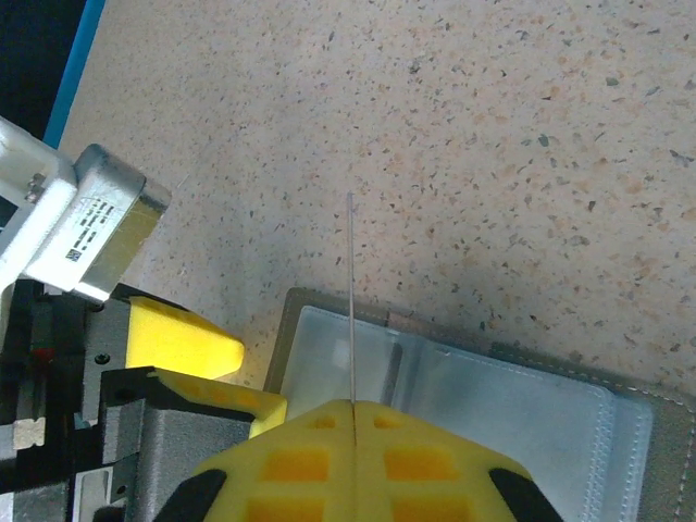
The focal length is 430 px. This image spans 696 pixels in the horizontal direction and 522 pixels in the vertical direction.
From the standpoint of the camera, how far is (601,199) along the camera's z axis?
0.14 m

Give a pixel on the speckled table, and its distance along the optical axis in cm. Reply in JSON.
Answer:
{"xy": [544, 131], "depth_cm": 15.0}

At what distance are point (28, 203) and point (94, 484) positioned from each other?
0.274ft

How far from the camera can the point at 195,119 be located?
0.993 feet

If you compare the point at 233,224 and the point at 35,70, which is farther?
the point at 35,70

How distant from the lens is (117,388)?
0.13 meters

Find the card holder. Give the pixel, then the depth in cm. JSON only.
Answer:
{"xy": [522, 402], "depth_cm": 13.0}

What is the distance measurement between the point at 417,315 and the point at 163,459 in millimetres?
100

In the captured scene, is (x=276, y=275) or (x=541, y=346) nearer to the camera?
(x=541, y=346)

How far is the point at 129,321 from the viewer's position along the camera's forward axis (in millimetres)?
188

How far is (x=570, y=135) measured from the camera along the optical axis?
0.14 meters

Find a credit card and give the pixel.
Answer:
[350, 294]

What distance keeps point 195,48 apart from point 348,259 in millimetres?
240

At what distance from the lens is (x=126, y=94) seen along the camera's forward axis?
15.31 inches

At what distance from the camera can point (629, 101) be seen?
0.442 ft

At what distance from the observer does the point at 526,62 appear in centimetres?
15.8

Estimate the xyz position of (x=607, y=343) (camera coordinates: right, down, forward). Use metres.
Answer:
(0.077, 0.023, 0.127)

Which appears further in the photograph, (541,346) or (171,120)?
(171,120)

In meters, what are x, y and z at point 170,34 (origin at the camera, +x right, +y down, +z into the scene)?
(-0.151, -0.194, 0.355)

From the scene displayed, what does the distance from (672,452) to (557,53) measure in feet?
0.44
